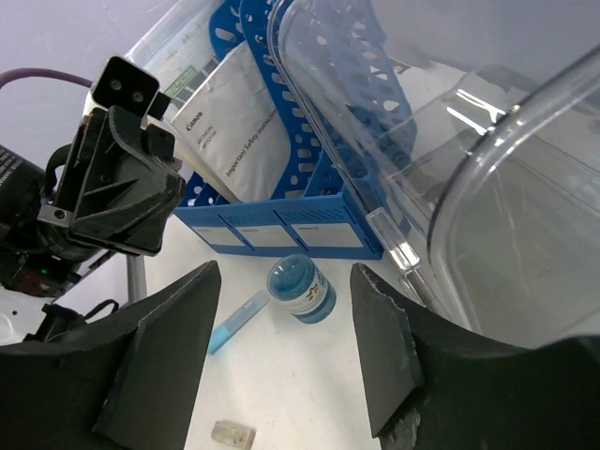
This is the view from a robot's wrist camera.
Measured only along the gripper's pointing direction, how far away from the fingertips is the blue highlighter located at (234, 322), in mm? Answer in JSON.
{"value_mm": 146}
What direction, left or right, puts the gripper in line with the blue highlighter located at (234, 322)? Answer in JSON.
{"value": "left"}
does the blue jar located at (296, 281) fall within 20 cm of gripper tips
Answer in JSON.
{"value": false}
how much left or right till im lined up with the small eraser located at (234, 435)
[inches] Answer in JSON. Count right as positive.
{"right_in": -2.7}
